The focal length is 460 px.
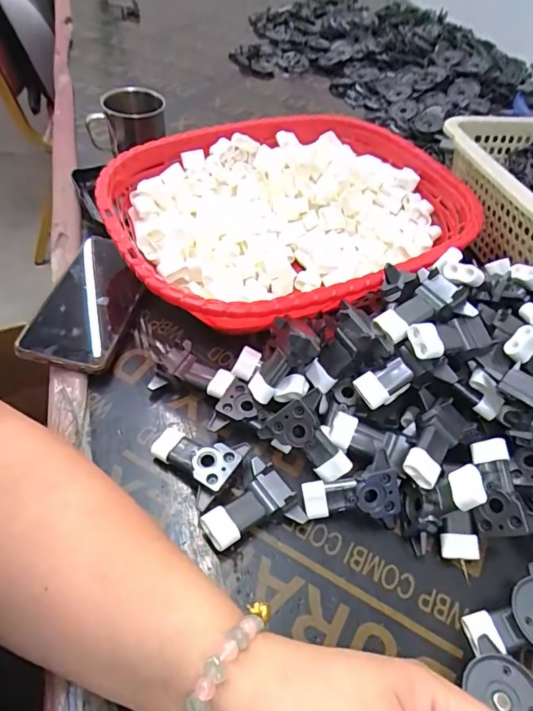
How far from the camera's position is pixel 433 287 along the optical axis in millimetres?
347

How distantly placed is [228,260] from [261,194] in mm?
105

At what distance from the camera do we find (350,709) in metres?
0.177

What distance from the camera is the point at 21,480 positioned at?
0.845ft

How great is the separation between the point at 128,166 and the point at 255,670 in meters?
0.427

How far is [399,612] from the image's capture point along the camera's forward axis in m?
0.302

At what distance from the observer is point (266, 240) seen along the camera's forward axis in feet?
1.567

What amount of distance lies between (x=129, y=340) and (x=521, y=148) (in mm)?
508

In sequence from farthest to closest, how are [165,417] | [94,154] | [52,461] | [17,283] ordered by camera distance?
1. [17,283]
2. [94,154]
3. [165,417]
4. [52,461]

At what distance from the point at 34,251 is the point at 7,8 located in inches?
24.56

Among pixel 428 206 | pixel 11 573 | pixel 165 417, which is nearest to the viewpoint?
pixel 11 573

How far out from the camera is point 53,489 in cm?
25.3

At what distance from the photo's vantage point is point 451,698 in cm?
19.5

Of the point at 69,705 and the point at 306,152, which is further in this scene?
the point at 306,152

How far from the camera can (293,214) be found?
0.500m

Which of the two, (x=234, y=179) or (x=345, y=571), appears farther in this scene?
(x=234, y=179)

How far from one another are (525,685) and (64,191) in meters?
0.575

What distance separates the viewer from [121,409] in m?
0.377

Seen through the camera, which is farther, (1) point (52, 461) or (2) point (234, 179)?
(2) point (234, 179)

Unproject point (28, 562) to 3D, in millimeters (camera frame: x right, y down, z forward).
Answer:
(-120, 104, 233)

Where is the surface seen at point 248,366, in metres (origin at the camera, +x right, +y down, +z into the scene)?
(-0.014, 0.009, 0.374)

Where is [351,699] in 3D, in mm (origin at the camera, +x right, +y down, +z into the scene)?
(33, 134, 180)

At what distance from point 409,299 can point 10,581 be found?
309 mm
